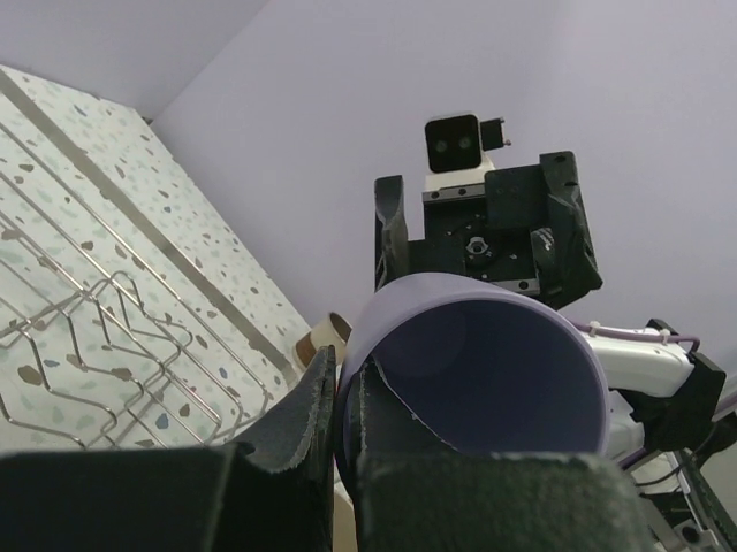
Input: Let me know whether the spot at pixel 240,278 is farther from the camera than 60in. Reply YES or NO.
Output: NO
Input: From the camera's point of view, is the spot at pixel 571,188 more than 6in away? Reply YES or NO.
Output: YES
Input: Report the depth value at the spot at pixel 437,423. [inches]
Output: 6.7in
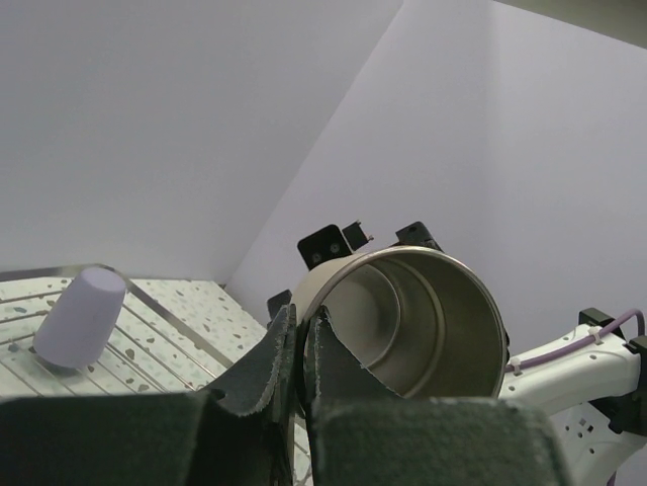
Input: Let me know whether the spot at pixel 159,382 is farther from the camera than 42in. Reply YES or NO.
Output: NO
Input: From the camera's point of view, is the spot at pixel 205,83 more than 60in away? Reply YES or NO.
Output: NO
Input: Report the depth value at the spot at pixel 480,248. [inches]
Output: 32.8in
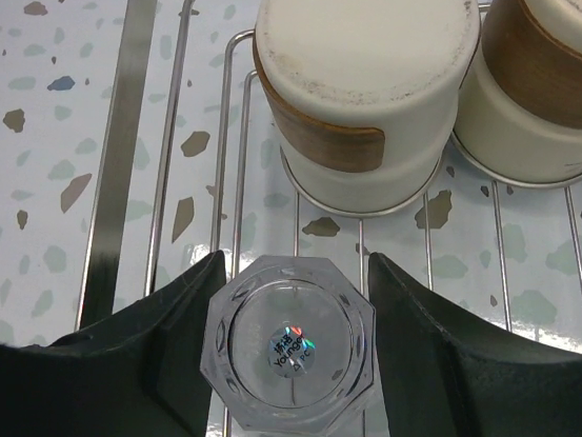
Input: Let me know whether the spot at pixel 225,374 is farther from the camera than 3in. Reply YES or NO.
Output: YES
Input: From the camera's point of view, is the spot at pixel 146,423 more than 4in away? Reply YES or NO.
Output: NO
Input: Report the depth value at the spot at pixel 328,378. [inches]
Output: 4.3in
